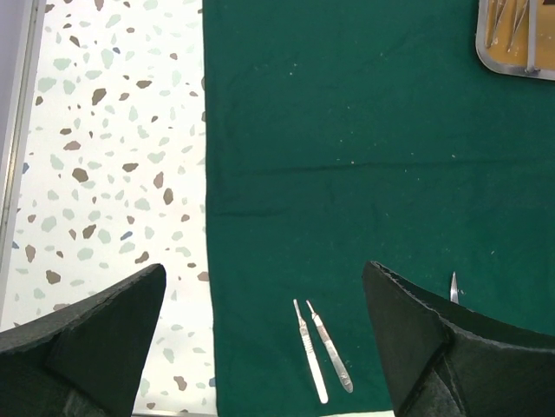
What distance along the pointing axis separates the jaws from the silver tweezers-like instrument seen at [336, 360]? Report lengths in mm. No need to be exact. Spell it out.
Fifty-three millimetres.
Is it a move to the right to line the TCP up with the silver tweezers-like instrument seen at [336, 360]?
Yes.
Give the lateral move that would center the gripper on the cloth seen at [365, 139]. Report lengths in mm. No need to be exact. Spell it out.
One hundred thirteen millimetres to the right.
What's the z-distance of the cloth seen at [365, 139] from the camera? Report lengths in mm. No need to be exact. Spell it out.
Four hundred twenty-three millimetres.
